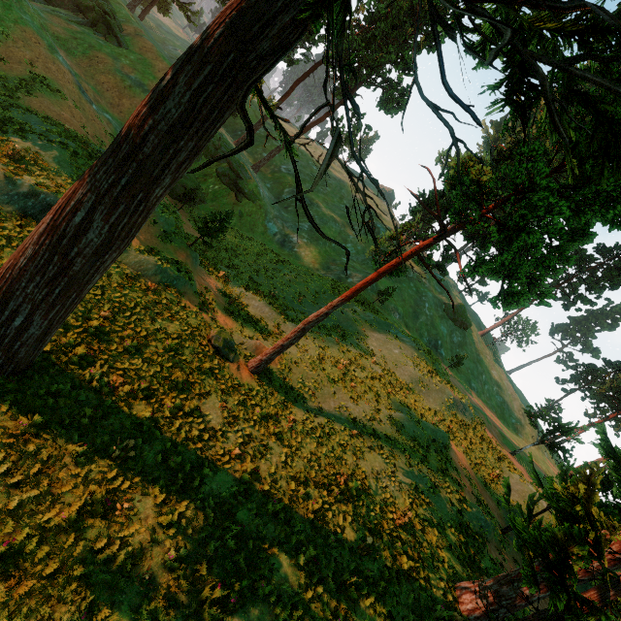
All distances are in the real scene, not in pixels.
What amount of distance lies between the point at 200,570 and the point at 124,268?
13109mm

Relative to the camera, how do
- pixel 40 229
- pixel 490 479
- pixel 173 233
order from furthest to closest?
pixel 490 479 > pixel 173 233 > pixel 40 229

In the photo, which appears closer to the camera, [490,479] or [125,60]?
[490,479]

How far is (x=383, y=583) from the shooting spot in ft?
31.1

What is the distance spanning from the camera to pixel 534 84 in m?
9.82

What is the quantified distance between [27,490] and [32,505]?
0.38m

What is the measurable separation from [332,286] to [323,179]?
32919 mm

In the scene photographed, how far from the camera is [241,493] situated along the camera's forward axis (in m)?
9.68

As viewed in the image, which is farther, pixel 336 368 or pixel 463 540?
pixel 336 368

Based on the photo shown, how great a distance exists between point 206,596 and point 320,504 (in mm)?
4423

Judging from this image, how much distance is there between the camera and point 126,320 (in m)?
13.2

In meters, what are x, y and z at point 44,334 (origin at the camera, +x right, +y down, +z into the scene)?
(-7.32, 0.65, 8.53)

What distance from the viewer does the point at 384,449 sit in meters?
16.9

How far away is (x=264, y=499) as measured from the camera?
32.4 ft

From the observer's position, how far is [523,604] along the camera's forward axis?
33.6 feet

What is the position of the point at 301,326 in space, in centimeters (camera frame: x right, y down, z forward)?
(-46, 81, 1566)

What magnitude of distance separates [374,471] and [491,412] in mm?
40964

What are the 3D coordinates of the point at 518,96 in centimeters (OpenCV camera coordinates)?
(718, -739, 1072)

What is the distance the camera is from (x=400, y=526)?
1242 centimetres

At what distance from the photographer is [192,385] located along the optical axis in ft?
42.4

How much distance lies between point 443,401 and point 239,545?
23053 millimetres

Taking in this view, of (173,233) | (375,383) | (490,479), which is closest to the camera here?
(173,233)

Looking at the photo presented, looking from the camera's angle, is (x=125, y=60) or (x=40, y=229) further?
(x=125, y=60)
